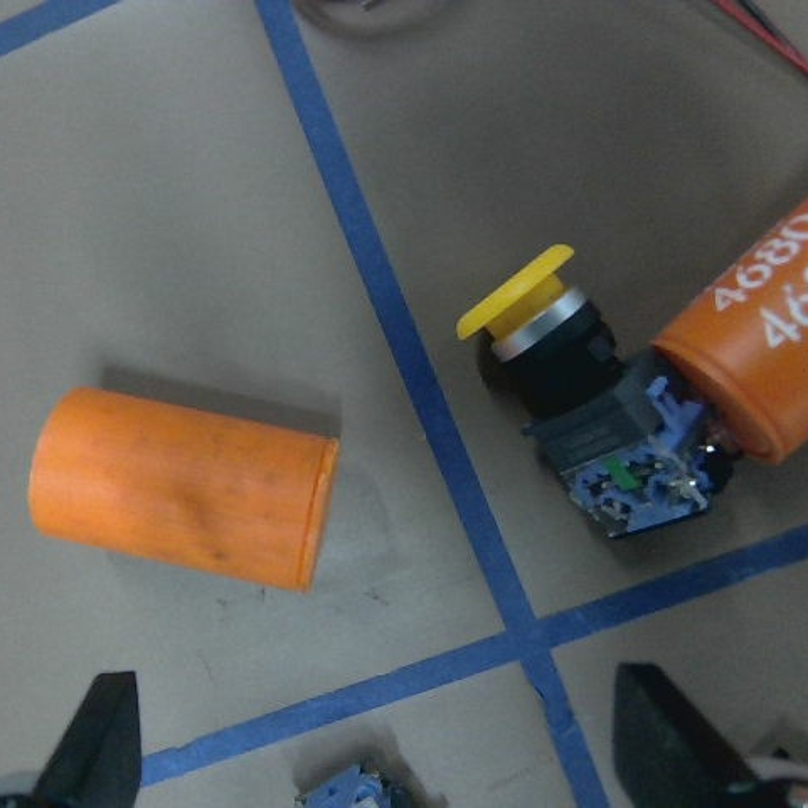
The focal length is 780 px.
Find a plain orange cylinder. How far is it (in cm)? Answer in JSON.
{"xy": [221, 495], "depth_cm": 21.0}
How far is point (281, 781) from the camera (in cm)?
25.8
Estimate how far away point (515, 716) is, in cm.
25.0
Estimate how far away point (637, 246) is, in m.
0.239
